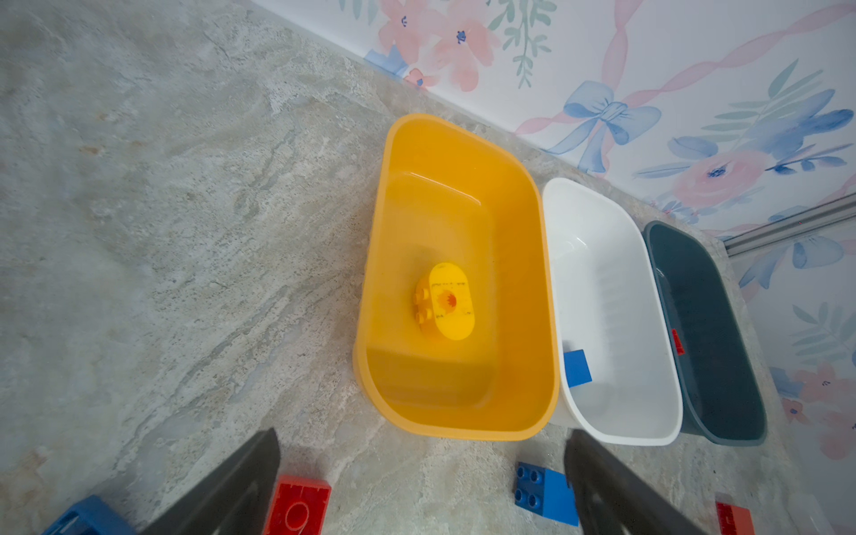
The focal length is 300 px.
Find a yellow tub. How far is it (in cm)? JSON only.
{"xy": [459, 212], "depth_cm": 33.0}
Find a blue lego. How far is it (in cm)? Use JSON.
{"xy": [542, 493], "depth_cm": 23.9}
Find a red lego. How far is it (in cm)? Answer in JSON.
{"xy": [301, 496], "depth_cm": 18.3}
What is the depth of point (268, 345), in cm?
21.7
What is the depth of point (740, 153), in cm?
47.3
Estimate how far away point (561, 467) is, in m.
0.289
